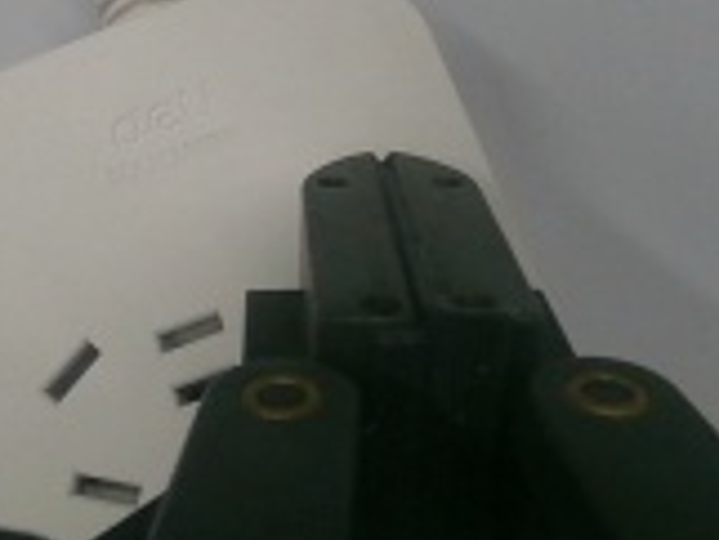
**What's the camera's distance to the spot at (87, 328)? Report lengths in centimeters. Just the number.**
11.5

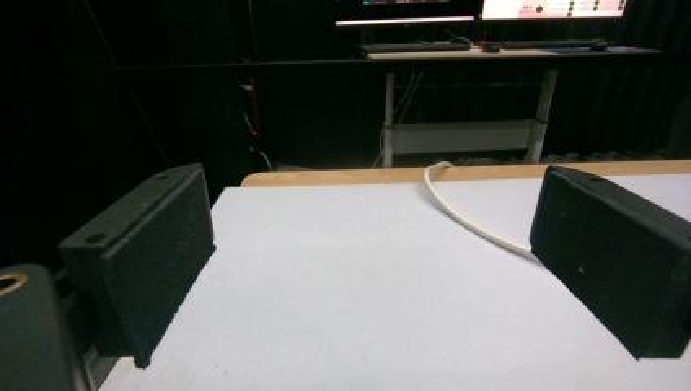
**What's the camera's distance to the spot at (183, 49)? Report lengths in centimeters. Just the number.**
125.1

